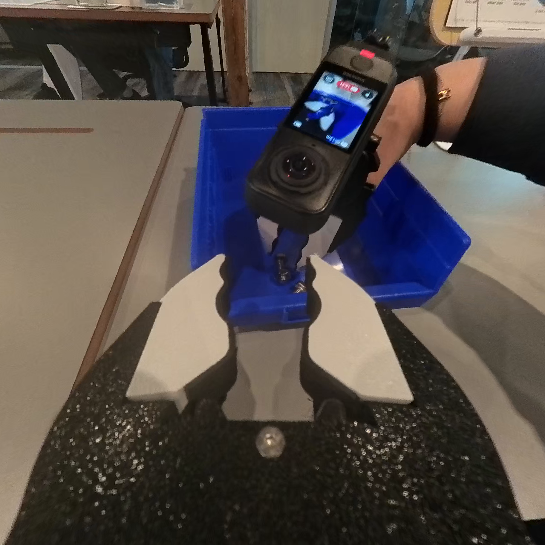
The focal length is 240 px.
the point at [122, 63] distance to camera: 1.67 m
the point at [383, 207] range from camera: 0.28 m
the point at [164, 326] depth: 0.08 m
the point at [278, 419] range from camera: 0.20 m
